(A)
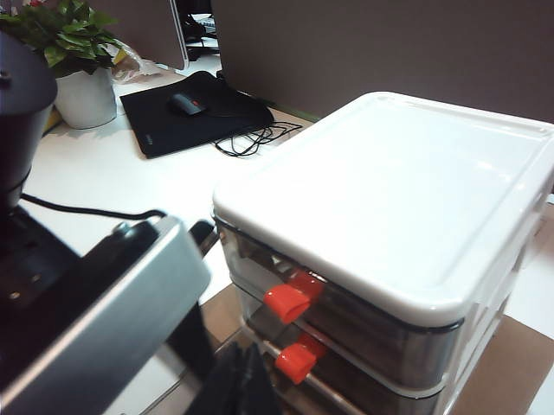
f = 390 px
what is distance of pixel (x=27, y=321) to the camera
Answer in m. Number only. 0.102
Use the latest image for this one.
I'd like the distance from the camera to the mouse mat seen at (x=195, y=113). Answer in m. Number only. 0.867
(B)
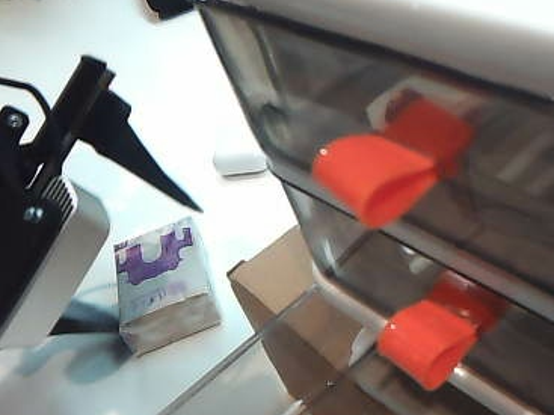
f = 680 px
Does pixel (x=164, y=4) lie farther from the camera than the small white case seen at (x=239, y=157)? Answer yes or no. yes
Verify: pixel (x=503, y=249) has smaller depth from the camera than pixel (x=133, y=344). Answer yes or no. yes
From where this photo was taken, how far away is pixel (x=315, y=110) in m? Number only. 0.136
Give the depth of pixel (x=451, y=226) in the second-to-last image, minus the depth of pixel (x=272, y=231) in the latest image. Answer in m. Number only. -0.280
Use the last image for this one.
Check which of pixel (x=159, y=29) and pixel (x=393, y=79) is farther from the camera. pixel (x=159, y=29)
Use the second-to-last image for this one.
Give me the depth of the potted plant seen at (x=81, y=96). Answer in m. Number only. 0.867
